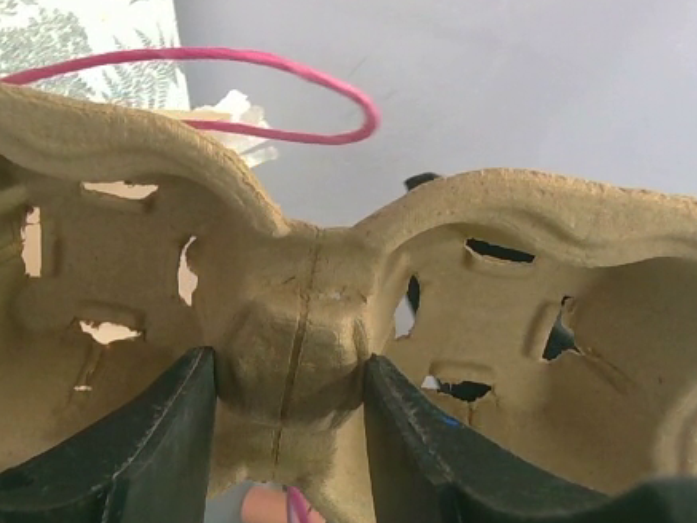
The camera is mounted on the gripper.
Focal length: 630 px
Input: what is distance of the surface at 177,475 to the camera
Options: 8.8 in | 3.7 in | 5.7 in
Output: 3.7 in
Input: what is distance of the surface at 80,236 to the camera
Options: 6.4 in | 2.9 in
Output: 6.4 in
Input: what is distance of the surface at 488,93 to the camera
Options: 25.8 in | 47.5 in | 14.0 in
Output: 25.8 in
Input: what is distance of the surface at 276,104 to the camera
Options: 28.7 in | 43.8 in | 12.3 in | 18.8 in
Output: 28.7 in
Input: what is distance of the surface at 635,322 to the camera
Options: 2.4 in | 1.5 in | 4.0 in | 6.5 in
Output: 6.5 in
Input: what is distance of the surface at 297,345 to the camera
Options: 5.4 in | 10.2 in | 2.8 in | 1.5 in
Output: 5.4 in
